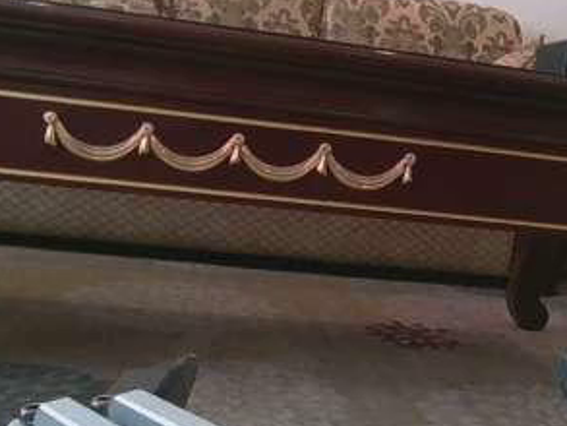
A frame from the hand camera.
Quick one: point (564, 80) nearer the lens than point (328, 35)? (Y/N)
Y
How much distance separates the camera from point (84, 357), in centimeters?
125 cm
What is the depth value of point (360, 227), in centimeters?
212 cm
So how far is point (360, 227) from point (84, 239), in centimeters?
75 cm
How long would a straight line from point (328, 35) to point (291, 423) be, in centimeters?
186 cm
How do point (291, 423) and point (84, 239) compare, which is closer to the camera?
point (291, 423)
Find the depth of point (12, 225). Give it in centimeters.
206 cm
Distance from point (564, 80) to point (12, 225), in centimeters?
157 cm
